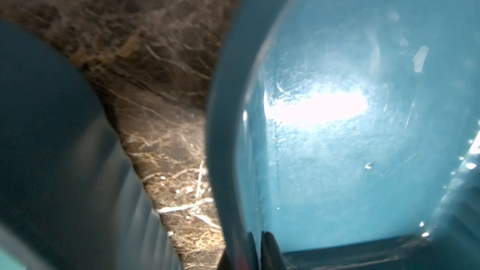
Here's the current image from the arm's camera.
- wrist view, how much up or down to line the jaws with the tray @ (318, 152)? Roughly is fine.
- Up 20 millimetres.
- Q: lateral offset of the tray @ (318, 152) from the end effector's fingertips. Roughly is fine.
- Right 39 millimetres.
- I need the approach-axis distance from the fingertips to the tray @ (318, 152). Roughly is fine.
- 38 millimetres.
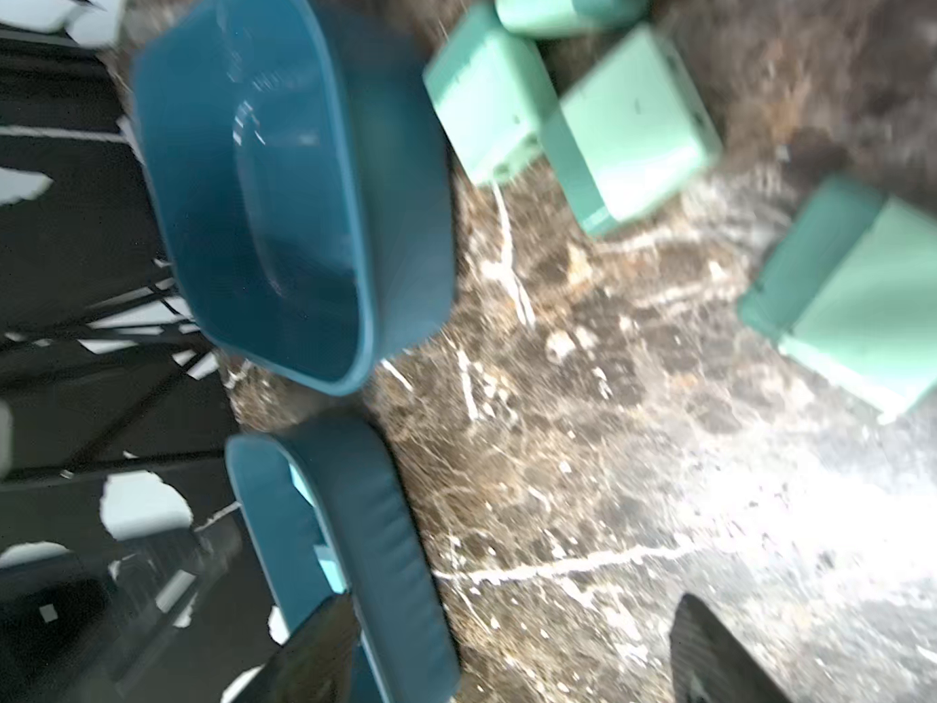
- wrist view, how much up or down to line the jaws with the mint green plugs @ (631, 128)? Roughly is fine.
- Up 81 millimetres.
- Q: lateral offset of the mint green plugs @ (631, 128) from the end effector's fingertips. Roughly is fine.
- Right 36 millimetres.
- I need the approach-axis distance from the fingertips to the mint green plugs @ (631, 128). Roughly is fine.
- 88 millimetres.
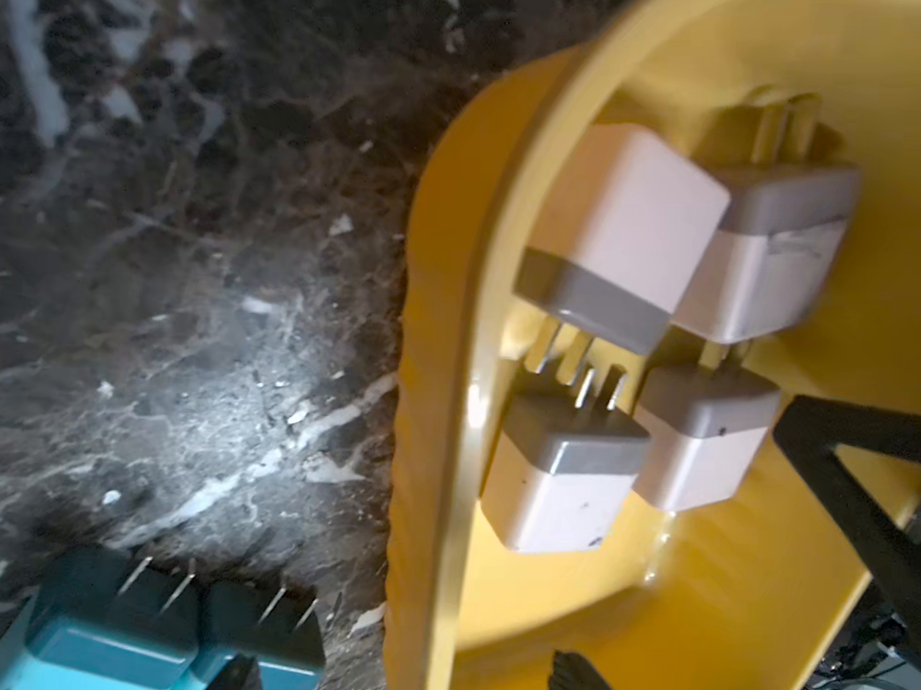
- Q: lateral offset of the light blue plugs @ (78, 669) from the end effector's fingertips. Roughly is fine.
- Left 81 millimetres.
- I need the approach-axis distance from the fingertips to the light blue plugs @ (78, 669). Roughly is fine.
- 20 millimetres.
